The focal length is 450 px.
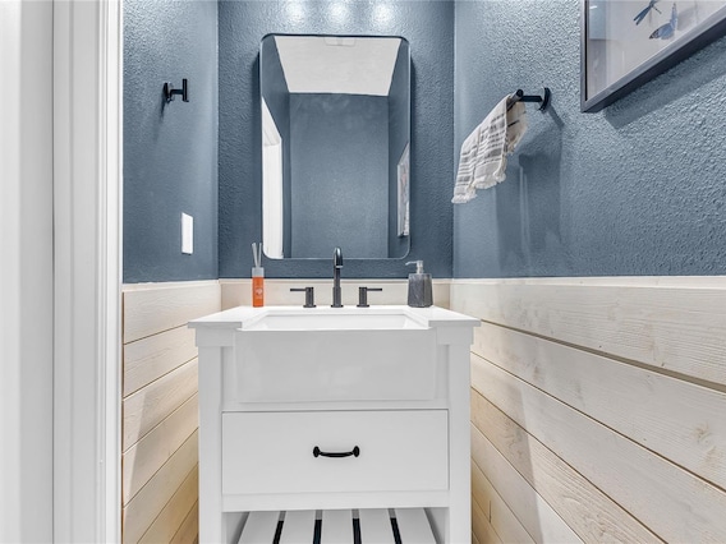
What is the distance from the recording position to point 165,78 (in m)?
1.20

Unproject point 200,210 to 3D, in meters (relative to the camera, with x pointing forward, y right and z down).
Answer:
(1.51, -0.55, -0.21)

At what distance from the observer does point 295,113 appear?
178cm

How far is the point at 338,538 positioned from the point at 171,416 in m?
0.55

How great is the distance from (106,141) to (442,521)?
3.84 ft

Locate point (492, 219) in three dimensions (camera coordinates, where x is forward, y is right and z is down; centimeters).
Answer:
(138, 40, -16)

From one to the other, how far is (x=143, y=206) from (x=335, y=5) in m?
1.24

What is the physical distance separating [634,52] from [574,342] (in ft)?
1.65

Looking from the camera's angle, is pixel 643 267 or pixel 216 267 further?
pixel 216 267

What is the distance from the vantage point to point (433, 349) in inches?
42.4

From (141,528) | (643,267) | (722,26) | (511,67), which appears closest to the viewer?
(722,26)

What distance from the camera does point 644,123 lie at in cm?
69

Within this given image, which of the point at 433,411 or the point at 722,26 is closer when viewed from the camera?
the point at 722,26

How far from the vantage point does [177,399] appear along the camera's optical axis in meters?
1.29

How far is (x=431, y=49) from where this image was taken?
1.83 m

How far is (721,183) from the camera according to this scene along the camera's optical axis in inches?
21.6

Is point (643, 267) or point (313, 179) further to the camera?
point (313, 179)

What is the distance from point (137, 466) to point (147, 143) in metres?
0.75

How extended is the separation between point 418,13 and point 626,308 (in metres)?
1.60

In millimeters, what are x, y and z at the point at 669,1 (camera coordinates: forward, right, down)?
(614, 419, -370)

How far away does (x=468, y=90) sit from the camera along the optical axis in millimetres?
1636

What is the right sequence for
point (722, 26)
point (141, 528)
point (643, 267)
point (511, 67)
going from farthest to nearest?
point (511, 67), point (141, 528), point (643, 267), point (722, 26)

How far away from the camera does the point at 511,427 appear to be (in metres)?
1.17
